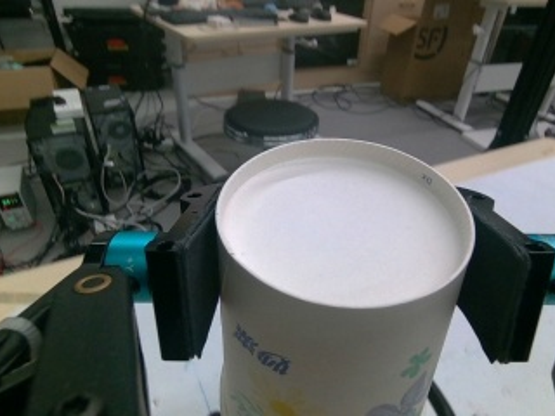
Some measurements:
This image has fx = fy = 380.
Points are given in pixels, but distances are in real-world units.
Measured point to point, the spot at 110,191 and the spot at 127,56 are 1.3 m apart.
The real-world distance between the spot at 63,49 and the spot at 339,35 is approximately 1.8 m.
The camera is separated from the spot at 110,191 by 1.5 m.
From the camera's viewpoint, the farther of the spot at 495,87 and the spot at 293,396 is the spot at 495,87.
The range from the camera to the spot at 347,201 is 0.1 m.
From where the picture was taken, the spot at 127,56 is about 2.4 m away.
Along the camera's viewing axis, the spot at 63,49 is 2.4 m out.
